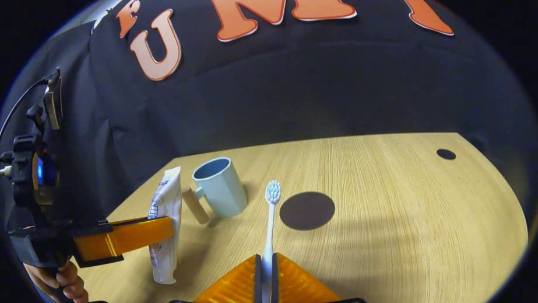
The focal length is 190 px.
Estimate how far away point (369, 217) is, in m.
0.248
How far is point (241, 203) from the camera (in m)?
0.338
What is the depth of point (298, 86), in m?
0.419
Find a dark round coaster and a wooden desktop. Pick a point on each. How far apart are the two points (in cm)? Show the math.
Dark round coaster: at (308, 210), depth ≈ 30.3 cm
Wooden desktop: at (414, 207), depth ≈ 22.6 cm
Difference in the image plane ≈ 17.0 cm
Depth difference = 30.3 - 22.6 = 7.7 cm
Total distance = sqrt(difference in the image plane^2 + depth difference^2) = sqrt(17.0^2 + 7.7^2) = 18.7 cm
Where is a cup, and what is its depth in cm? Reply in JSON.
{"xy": [219, 187], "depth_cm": 29.8}
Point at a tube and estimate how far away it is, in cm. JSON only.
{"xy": [165, 263], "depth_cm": 19.1}
